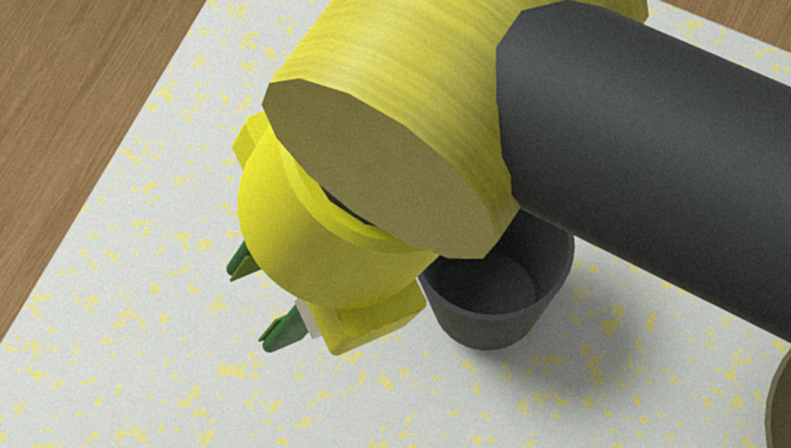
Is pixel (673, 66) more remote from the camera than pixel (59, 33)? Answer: no
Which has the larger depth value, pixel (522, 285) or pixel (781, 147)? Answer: pixel (522, 285)
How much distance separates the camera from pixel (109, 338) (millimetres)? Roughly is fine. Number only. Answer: 1009
